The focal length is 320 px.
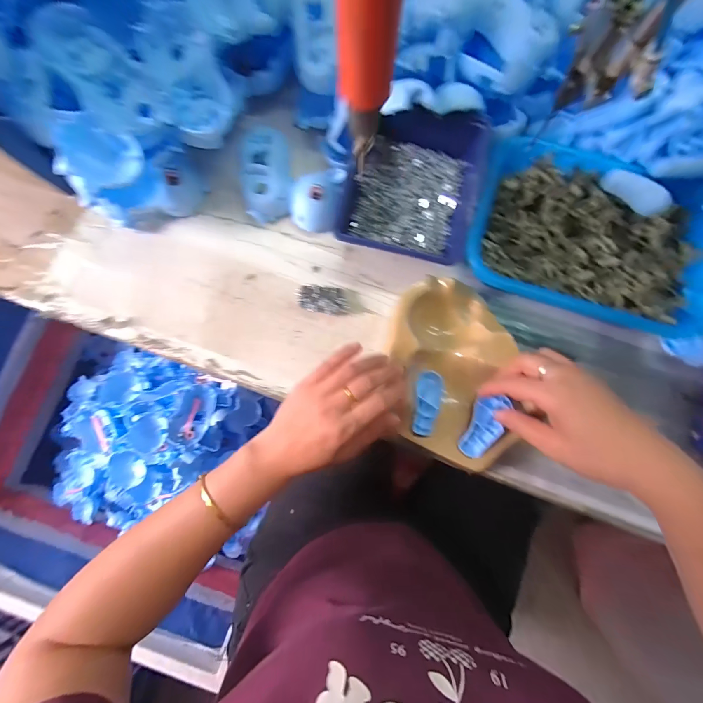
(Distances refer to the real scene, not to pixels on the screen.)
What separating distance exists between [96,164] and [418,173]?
34.3 cm

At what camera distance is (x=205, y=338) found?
0.38 metres

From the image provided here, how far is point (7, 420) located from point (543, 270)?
126.1cm

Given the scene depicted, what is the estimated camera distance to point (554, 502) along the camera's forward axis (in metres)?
0.35

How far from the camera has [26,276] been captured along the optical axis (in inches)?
15.36

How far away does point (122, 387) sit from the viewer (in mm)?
616

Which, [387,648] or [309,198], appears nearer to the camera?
[387,648]

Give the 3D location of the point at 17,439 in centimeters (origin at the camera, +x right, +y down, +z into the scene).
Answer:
(-92.5, 24.3, 87.8)

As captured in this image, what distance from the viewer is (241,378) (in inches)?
14.38

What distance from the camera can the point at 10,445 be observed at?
2.829 ft

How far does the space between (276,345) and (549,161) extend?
373 mm

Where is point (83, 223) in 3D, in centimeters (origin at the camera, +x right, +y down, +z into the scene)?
(-34.3, -16.3, 40.4)

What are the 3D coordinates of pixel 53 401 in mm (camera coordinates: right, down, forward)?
(-894, 150, 952)

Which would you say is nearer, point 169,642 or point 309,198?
point 309,198

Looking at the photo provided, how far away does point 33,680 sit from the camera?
0.690 ft

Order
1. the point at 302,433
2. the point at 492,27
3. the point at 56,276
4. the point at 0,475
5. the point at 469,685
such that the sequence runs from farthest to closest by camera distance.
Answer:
the point at 0,475, the point at 56,276, the point at 492,27, the point at 302,433, the point at 469,685

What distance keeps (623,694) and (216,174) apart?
5.008 ft

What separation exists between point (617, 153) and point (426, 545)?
0.51 meters

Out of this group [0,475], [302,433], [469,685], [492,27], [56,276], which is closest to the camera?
[469,685]

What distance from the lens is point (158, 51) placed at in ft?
1.07

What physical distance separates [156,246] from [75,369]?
2.874 feet

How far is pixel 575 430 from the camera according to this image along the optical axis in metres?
0.24

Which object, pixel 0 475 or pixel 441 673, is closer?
pixel 441 673
